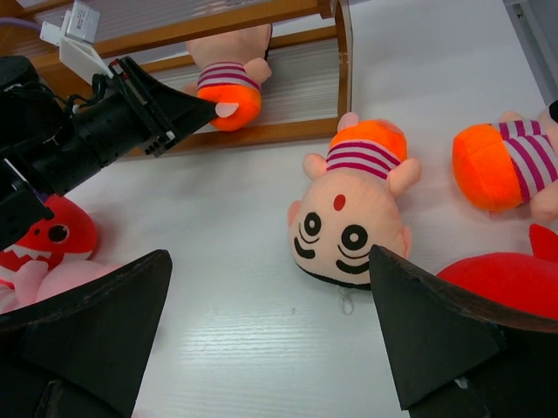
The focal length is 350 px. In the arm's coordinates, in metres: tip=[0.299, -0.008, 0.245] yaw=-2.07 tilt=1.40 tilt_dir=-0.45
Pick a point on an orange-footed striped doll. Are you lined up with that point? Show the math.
Orange-footed striped doll: pixel (345, 213)
Going straight down, the gripper lands at: (347, 339)
Error right in the picture ≈ 0.022 m
Error up in the picture ≈ 0.084 m
Picture right, in the arm's axes = (cos(yaw), sin(yaw)) = (cos(-2.07), sin(-2.07)) = (-0.479, -0.878)
Picture up, in the arm's axes = (-sin(yaw), cos(yaw)) = (0.878, -0.479)
Move = error right * picture right + error up * picture up = 0.022 * (-0.479, -0.878) + 0.084 * (0.878, -0.479) = (0.063, -0.060) m
New position = tip + move = (0.299, -0.008) + (0.063, -0.060) = (0.362, -0.068) m
Distance to move = sqrt(0.063^2 + (-0.060)^2) = 0.087 m
Lined up (within 0.02 m)? 0.087 >= 0.02, so no
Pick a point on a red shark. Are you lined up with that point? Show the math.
Red shark: pixel (516, 280)
Going straight down, the gripper lands at: (347, 339)
Error right in the picture ≈ 0.139 m
Error up in the picture ≈ 0.022 m
Picture right, in the arm's axes = (cos(yaw), sin(yaw)) = (cos(-2.07), sin(-2.07)) = (-0.479, -0.878)
Picture up, in the arm's axes = (-sin(yaw), cos(yaw)) = (0.878, -0.479)
Move = error right * picture right + error up * picture up = 0.139 * (-0.479, -0.878) + 0.022 * (0.878, -0.479) = (-0.047, -0.133) m
New position = tip + move = (0.299, -0.008) + (-0.047, -0.133) = (0.252, -0.141) m
Distance to move = sqrt((-0.047)^2 + (-0.133)^2) = 0.141 m
Lined up (within 0.02 m)? 0.141 >= 0.02, so no
